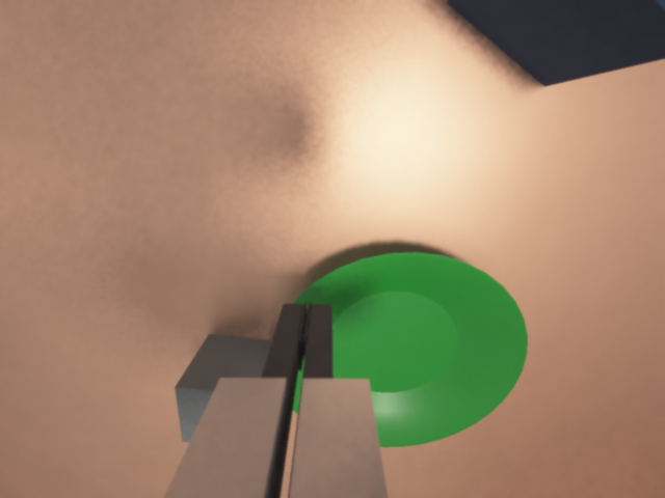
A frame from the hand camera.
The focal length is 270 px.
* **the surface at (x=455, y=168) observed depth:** 14.9 centimeters
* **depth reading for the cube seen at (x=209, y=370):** 16.5 centimeters
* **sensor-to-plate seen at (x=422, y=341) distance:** 19.0 centimeters
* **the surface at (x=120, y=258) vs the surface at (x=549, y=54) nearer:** the surface at (x=549, y=54)
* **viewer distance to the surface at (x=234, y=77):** 13.4 centimeters
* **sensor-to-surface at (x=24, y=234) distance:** 16.7 centimeters
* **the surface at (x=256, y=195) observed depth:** 15.6 centimeters
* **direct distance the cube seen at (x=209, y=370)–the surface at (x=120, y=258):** 9.1 centimeters
